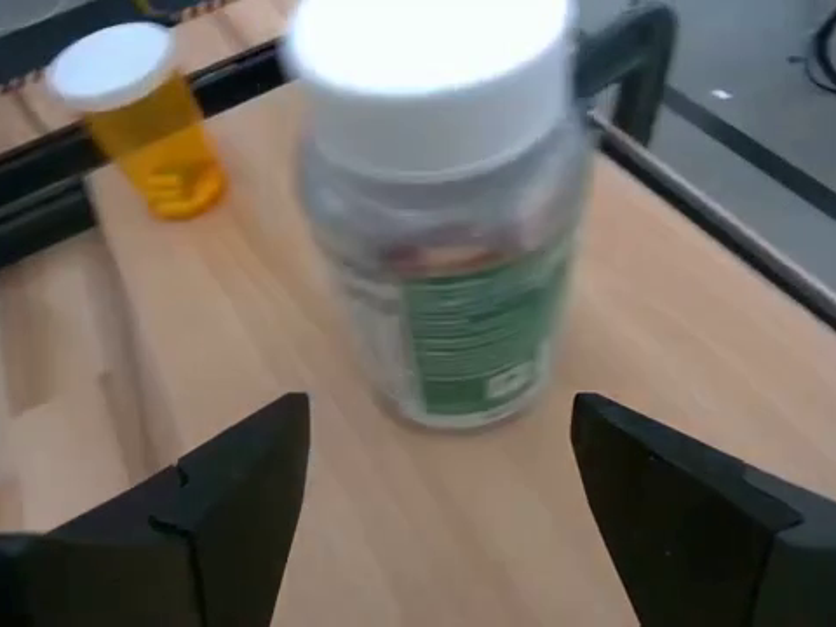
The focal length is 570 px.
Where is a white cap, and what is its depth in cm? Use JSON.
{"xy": [436, 75], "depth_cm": 8.6}
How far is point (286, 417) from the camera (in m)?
0.09
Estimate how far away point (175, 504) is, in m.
0.06
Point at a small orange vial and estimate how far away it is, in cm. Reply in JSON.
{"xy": [114, 77], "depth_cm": 19.4}
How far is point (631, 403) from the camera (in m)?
0.17
